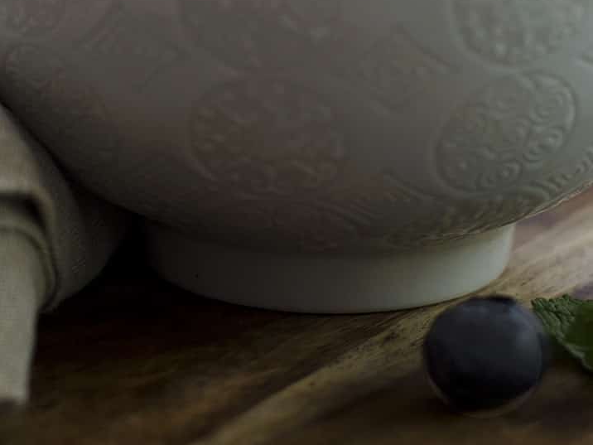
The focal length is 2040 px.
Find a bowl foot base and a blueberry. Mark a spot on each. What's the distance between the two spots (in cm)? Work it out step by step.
Bowl foot base: at (330, 273), depth ~ 33.8 cm
Blueberry: at (485, 354), depth ~ 30.5 cm
Gap in the image plane ~ 2.2 cm
Depth gap = 33.8 - 30.5 = 3.3 cm
Straight-line distance = sqrt(gap in the image plane**2 + depth gap**2) = sqrt(2.2**2 + 3.3**2) = 4.0 cm
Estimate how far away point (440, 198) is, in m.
0.320
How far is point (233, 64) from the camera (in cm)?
30.7
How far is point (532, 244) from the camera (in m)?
0.369
